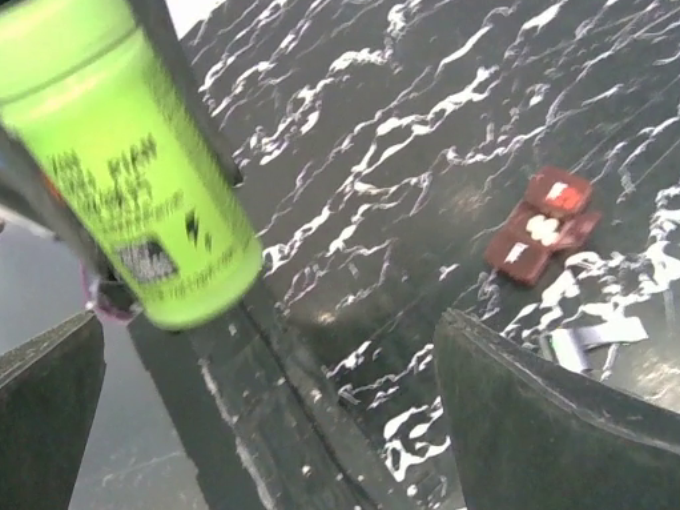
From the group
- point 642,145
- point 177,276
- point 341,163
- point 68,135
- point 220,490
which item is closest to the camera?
point 68,135

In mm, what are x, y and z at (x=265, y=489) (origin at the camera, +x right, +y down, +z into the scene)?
(-63, 195, 477)

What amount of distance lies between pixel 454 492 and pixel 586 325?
14.9cm

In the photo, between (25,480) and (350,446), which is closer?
(25,480)

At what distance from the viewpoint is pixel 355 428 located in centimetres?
46.7

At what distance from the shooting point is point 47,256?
71.4cm

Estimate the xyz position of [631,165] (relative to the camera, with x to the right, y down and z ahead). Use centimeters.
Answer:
(21.4, -6.6, 45.0)

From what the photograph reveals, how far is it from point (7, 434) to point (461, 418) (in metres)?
0.091

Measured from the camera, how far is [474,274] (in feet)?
1.544

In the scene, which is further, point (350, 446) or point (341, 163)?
point (341, 163)

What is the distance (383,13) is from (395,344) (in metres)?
0.352

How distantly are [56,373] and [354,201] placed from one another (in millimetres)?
446

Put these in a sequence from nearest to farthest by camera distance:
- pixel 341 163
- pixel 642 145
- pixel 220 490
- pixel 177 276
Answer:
pixel 177 276, pixel 642 145, pixel 220 490, pixel 341 163

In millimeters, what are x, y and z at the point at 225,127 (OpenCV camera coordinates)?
(-133, -148, 654)

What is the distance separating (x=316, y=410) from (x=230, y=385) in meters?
0.092

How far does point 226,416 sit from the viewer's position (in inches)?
20.39

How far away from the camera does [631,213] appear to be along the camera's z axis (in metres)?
0.438

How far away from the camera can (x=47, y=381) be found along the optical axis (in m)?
0.104

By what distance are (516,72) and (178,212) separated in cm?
42.7

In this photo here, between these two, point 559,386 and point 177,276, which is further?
point 177,276

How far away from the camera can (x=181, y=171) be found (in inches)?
6.58

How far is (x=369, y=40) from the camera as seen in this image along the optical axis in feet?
1.987

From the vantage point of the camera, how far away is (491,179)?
1.618ft
